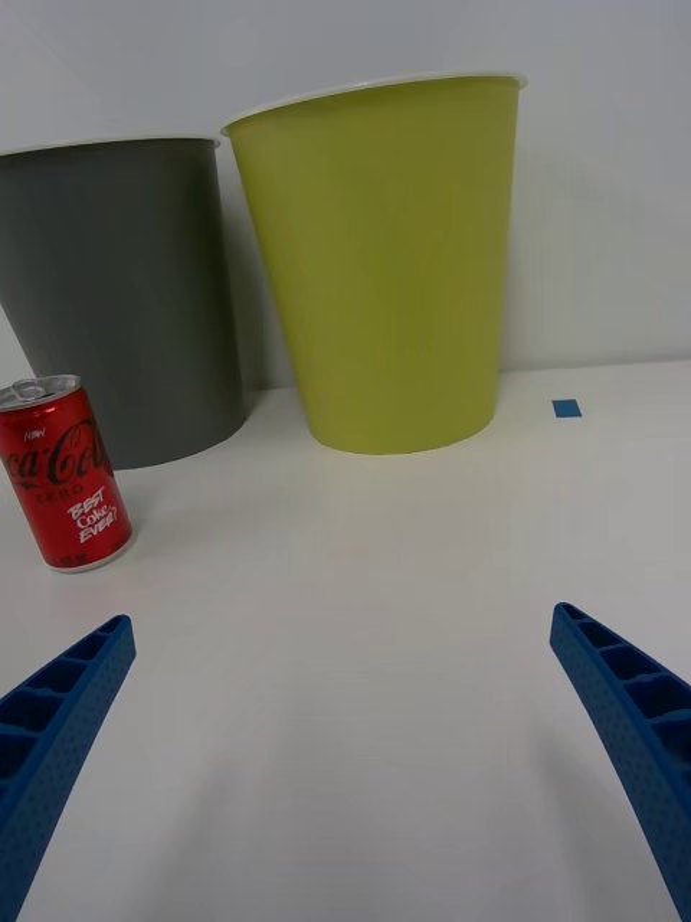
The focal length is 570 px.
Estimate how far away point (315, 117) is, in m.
0.31
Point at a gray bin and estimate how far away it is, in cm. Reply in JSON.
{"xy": [125, 270], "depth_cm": 38.6}
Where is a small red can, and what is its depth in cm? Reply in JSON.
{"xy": [51, 447], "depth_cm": 29.4}
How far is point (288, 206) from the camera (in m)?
0.35
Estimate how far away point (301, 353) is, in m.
0.42
